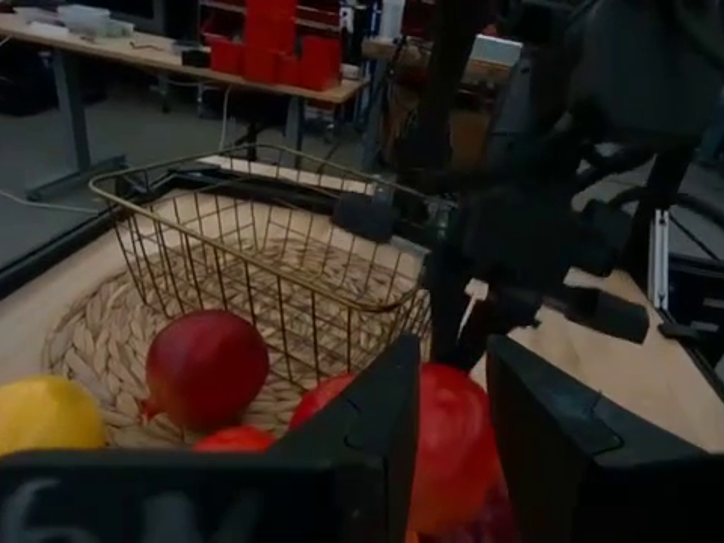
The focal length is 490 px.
The yellow fruit lies to the gripper's left.
The up/down offset of the yellow fruit from the tool axis, in the end effector's frame, is 10.9 cm down.
Ignoring sideways offset, the yellow fruit is ahead of the fingertips along the gripper's axis by 13.0 cm.
